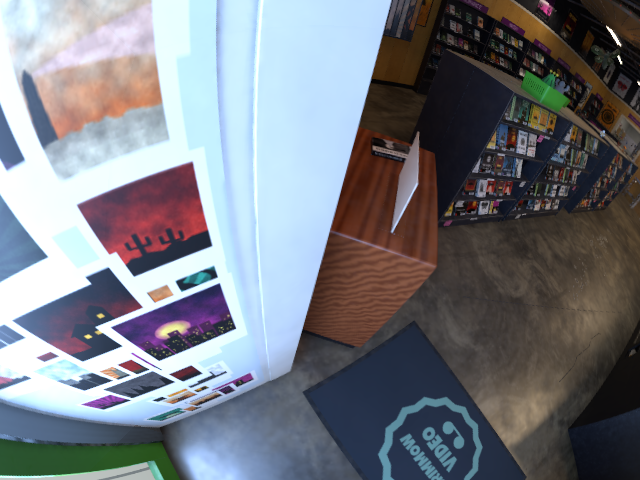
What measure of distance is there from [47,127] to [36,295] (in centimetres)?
19.7

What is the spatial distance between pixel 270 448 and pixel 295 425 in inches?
7.14

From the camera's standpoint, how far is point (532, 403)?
1.293 meters

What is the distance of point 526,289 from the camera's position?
1.923 m

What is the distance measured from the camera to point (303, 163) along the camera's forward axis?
28.0cm

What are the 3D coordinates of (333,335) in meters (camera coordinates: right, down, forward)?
(0.069, 0.488, 1.339)

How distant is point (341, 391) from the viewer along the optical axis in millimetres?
1304

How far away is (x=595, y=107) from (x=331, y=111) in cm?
1189.3

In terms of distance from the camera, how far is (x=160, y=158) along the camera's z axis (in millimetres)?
186

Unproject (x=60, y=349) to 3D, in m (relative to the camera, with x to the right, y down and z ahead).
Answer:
(-0.383, 0.162, 0.249)

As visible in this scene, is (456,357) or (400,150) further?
(456,357)

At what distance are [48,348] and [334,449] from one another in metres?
1.344

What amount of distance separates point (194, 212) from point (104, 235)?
9.4 cm

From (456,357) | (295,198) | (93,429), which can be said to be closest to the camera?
(295,198)

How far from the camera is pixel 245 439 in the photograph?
107.6cm

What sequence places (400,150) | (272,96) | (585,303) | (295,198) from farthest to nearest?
(585,303), (400,150), (295,198), (272,96)

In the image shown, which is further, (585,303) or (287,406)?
(585,303)

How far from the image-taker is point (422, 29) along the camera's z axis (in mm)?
3477

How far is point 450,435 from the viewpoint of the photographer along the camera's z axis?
1173 mm

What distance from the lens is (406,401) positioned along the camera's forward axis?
1.298 metres

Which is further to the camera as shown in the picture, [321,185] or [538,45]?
[538,45]

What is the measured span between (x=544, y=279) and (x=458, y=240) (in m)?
1.095

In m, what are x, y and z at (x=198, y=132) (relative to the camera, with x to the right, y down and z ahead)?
(-0.096, -0.085, 0.190)
